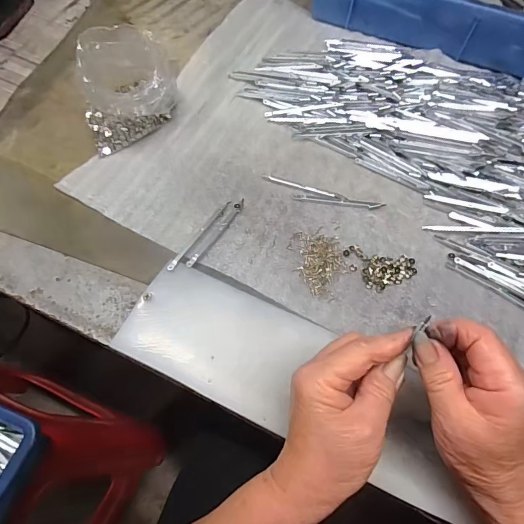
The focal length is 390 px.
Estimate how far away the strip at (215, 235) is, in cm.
38.2
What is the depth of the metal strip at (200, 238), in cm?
37.9
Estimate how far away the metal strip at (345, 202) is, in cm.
41.0
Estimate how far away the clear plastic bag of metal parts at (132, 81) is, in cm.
41.9
